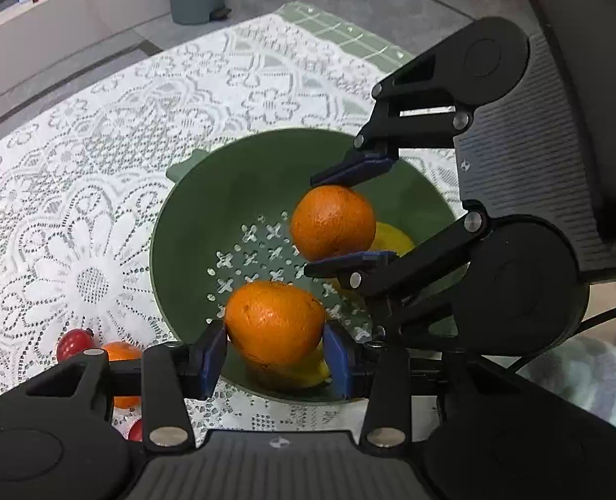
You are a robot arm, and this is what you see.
Q1. Of the two, the spot at pixel (94, 44) and the spot at pixel (586, 232), which is closest to the camera?
A1. spot at pixel (586, 232)

Q2. Quick one: depth of the spot at pixel (322, 287), in metres? No need to be exact. Just the number.
A2. 0.29

Q3. What's the distance from my viewpoint to the spot at pixel (263, 343), in metres? No need to be exact. Just the number.
A3. 0.14

